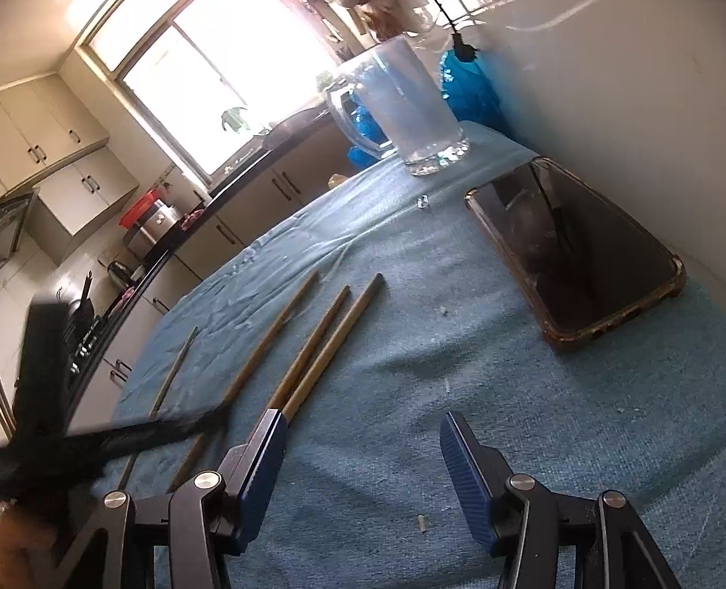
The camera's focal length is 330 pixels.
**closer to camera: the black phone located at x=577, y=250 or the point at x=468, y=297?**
The black phone located at x=577, y=250 is closer.

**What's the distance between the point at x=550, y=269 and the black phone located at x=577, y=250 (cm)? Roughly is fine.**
Around 2 centimetres.

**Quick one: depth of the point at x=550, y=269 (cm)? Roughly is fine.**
Roughly 14 centimetres.

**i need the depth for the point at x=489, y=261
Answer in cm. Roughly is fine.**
Roughly 18 centimetres from the viewpoint.

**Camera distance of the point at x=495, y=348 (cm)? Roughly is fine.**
The point at x=495, y=348 sits about 14 centimetres away.

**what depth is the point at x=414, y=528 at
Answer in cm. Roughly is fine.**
It's about 10 centimetres away.

